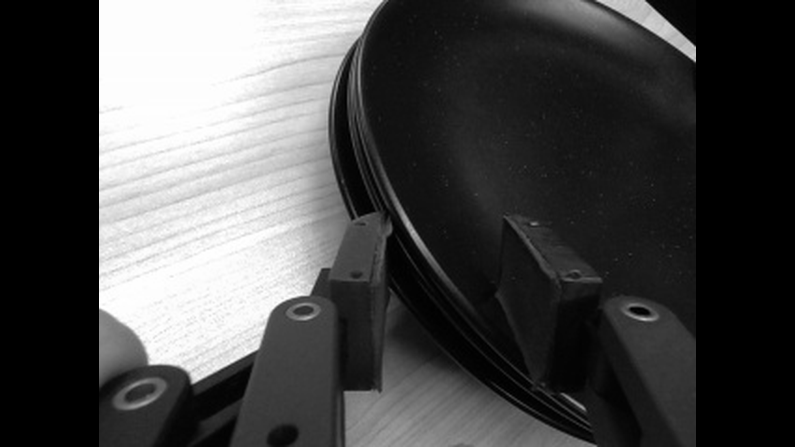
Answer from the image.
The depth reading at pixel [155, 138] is 14 cm.
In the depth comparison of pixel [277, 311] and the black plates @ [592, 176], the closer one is pixel [277, 311].
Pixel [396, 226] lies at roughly 10 cm from the camera.
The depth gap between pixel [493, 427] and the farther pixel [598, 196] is 5 cm.
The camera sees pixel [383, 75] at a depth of 14 cm.
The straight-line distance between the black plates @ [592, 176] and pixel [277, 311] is 16 cm.
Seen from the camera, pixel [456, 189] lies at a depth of 14 cm.
